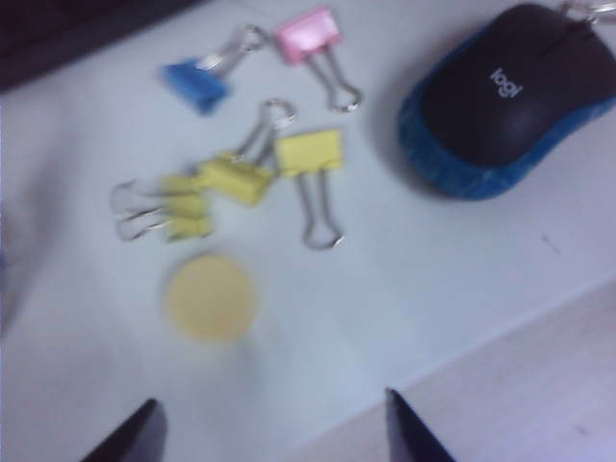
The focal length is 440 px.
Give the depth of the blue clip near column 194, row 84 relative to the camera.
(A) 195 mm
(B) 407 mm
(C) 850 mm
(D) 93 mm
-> A
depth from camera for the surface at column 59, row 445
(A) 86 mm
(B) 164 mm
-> B
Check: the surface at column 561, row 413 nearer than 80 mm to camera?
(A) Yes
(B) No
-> B
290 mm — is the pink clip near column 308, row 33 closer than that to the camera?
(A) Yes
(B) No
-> A
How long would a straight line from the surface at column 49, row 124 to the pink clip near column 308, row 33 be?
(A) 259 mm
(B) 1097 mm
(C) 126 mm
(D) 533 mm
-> C
